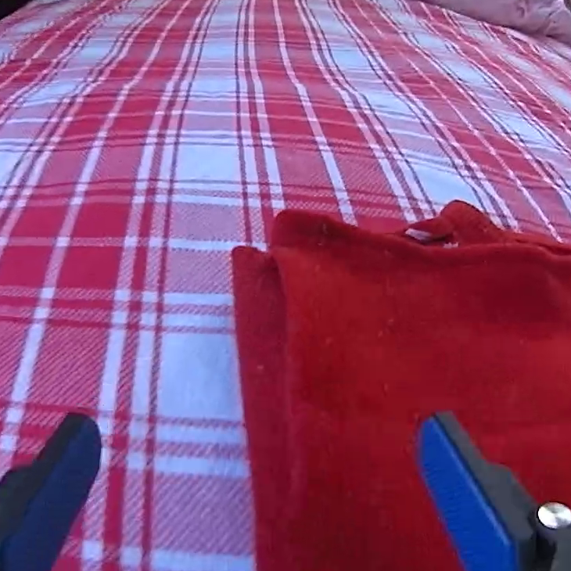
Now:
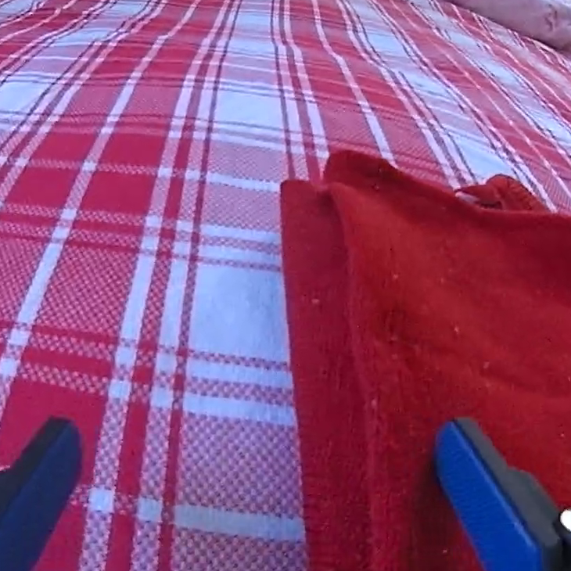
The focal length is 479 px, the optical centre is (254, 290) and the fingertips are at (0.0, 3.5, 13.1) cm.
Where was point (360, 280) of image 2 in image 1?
[299, 348]
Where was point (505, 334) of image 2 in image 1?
[449, 377]
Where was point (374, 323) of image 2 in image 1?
[310, 389]
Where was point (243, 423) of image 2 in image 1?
[205, 478]
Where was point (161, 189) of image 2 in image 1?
[128, 260]
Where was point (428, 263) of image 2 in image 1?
[369, 317]
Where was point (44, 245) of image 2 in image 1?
[29, 326]
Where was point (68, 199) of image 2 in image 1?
[46, 278]
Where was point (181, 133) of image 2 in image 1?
[145, 197]
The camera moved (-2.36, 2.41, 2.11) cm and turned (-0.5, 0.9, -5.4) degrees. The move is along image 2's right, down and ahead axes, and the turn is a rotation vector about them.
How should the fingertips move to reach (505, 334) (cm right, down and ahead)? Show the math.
Same point in image 1: (449, 377)
Lens distortion: too large to triangulate
Depth by eye ≈ 15.7 cm
Right of the camera ≈ 9.1 cm
Down from the camera ≈ 1.6 cm
From the fingertips = (right, down, depth) - fingertips = (9.1, 1.6, 15.7) - (0.0, 3.5, 13.1) = (9.1, -1.9, 2.6) cm
Between the fingers? no
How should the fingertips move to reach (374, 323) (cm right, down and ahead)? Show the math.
Same point in image 1: (310, 389)
Lens distortion: small
Without the rotation = (310, 389) rotated by (0.5, -0.9, 5.4) degrees = (293, 389)
Disparity in x = 293 - 374 = -81 px
Pixels from centre = 293 - 254 = 39 px
Depth = (focal length · move right - pixels from centre · move ahead) / disparity = (479 · (-2.36) - 39 · 2.11) / (-81) = (-1130.44 - 82.29) / (-81) = -1212.73 / (-81) = 15.0 cm
Right of the camera = (x - centre x) · depth / focal length = (374 - 254) · 15.0 / 479 = 3.8 cm
Down from the camera = (y - centre y) · depth / focal length = (323 - 290) · 15.0 / 479 = 1.0 cm
From the fingertips = (right, down, depth) - fingertips = (3.8, 1.0, 15.0) - (0.0, 3.5, 13.1) = (3.8, -2.5, 1.9) cm
Between the fingers? no
